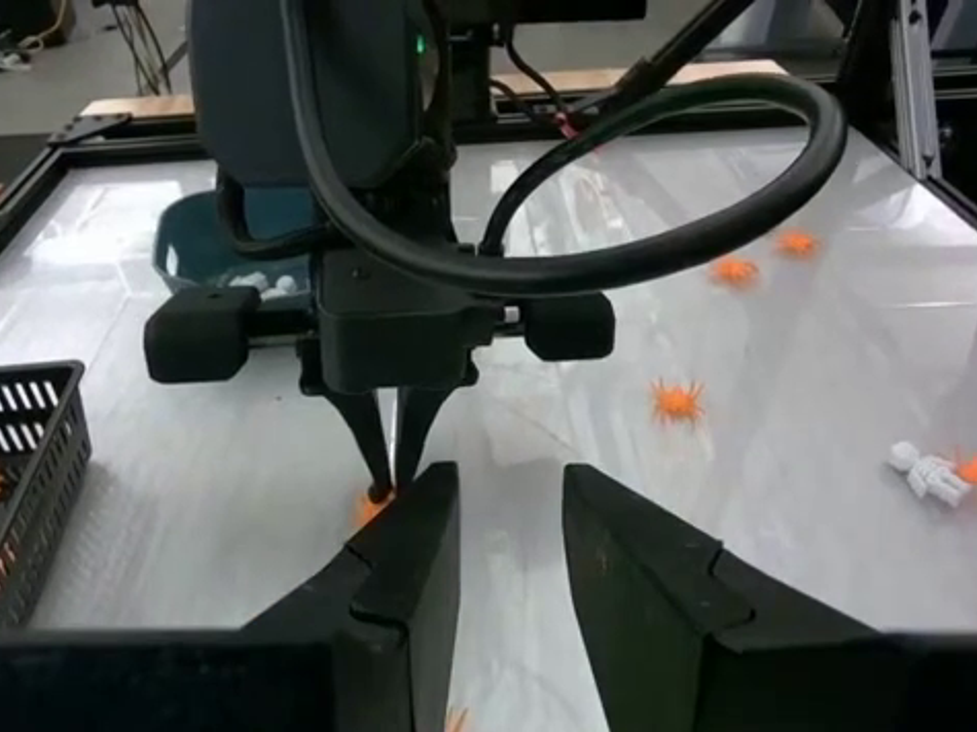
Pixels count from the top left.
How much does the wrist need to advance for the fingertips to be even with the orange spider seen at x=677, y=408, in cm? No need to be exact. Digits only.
23
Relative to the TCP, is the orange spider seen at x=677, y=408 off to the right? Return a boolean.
True
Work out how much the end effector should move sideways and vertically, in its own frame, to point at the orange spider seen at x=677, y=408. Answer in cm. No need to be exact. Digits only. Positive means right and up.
11, -8
